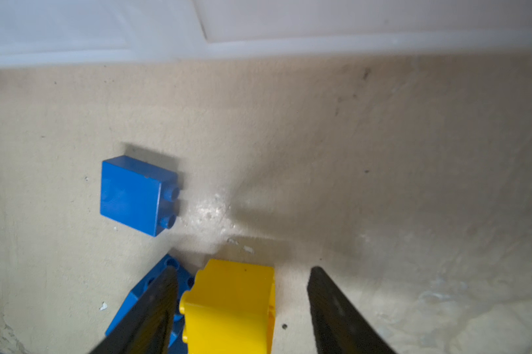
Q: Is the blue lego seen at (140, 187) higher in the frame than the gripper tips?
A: yes
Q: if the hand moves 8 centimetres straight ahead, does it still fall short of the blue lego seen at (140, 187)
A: no
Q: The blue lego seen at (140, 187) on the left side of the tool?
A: yes
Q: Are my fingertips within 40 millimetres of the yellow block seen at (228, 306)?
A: yes
